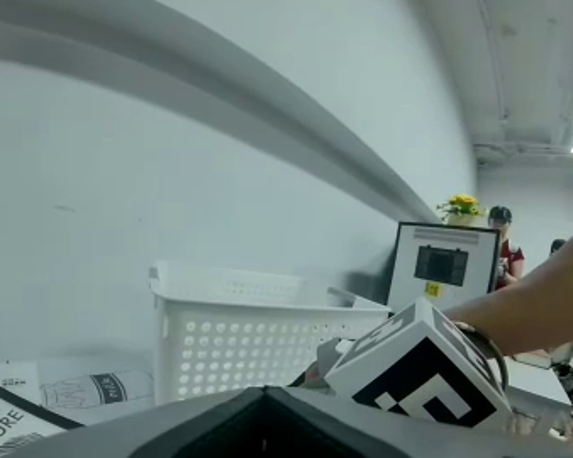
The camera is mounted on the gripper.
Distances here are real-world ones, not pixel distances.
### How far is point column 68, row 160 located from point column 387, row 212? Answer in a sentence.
My estimate is 158.9 centimeters.

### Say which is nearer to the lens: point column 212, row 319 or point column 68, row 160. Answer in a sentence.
It looks like point column 212, row 319 is nearer.

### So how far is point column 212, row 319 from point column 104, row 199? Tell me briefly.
About 45.5 centimeters.

